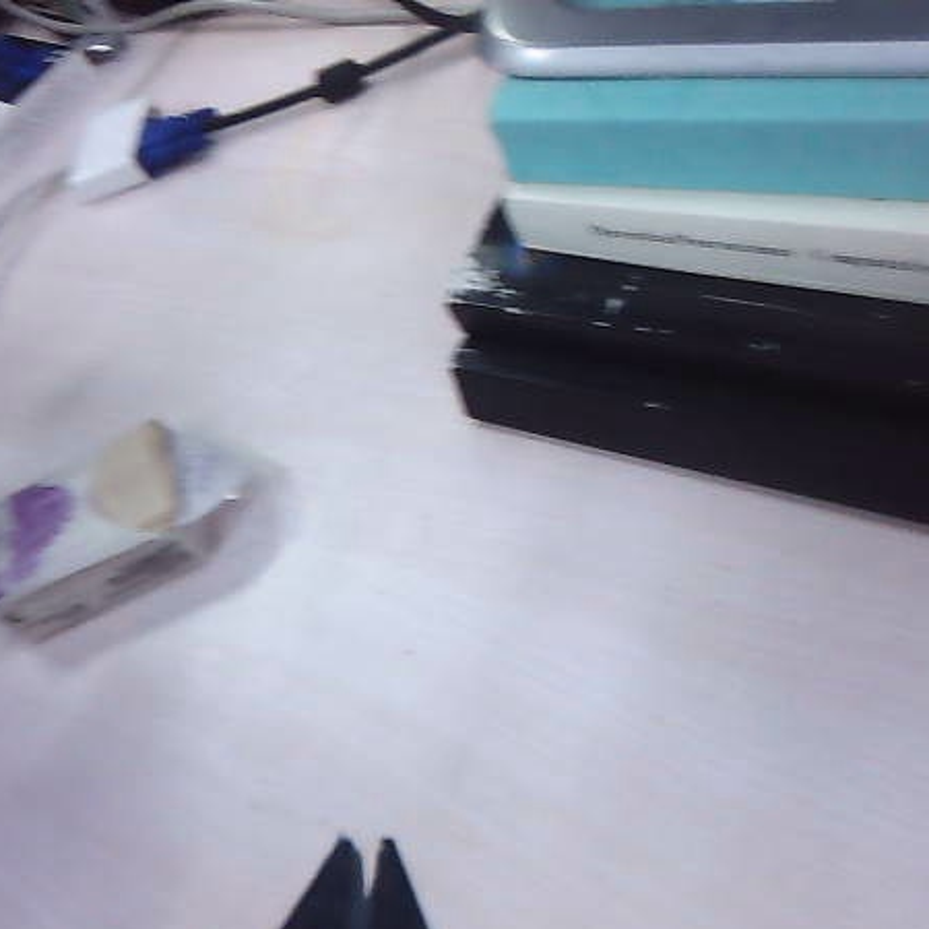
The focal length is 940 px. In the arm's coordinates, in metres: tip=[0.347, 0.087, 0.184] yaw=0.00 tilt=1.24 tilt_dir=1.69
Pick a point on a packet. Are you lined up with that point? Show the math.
Packet: at (100, 527)
Going straight down, the gripper lands: below the picture
Gap right in the picture: about -0.167 m
Gap up in the picture: about 0.158 m
Picture right, in the arm's axes = (cos(yaw), sin(yaw)) = (cos(0.00), sin(0.00)) = (1.000, 0.000)
Picture up, in the arm's axes = (-sin(yaw), cos(yaw)) = (0.000, 1.000)
Move = gap right * picture right + gap up * picture up = -0.167 * (1.000, 0.000) + 0.158 * (0.000, 1.000) = (-0.167, 0.158) m
Target = tip + move = (0.347, 0.087) + (-0.167, 0.158) = (0.180, 0.245) m
Distance to move = sqrt((-0.167)^2 + 0.158^2) = 0.230 m
Lined up (within 0.02 m)? 0.230 >= 0.02, so no
